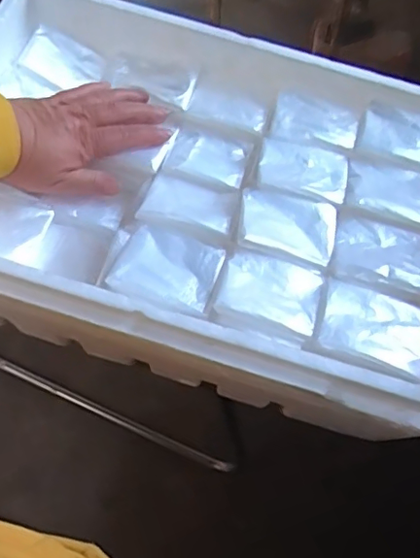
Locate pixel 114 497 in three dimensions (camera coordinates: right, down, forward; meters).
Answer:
(-0.152, 0.348, 0.857)

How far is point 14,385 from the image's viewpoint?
2.913 feet

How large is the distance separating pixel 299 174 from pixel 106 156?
0.567 feet

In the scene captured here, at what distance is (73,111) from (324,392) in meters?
0.314

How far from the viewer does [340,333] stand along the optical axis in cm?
40.3

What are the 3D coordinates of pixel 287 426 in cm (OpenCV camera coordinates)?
(12.9, 24.8, 90.3)

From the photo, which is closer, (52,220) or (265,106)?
(52,220)

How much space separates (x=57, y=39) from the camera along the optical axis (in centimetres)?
53.3

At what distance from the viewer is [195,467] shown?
853 mm

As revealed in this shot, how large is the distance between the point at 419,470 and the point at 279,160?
19.62 inches

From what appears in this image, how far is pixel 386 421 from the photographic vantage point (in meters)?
0.408

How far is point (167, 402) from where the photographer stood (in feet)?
2.970

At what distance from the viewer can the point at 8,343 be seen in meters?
0.878

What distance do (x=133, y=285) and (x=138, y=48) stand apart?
26.6 centimetres

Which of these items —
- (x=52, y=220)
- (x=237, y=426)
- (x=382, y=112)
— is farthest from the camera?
(x=237, y=426)

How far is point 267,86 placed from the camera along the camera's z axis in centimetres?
53.3

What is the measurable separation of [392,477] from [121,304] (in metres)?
0.546

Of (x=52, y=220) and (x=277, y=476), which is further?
(x=277, y=476)

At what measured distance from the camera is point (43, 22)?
1.731 ft

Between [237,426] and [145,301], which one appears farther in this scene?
[237,426]

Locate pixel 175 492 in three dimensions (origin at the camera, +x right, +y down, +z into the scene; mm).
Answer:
(-54, 336, 846)

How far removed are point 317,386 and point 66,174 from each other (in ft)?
0.890

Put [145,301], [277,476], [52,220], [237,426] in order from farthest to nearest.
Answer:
[237,426]
[277,476]
[52,220]
[145,301]
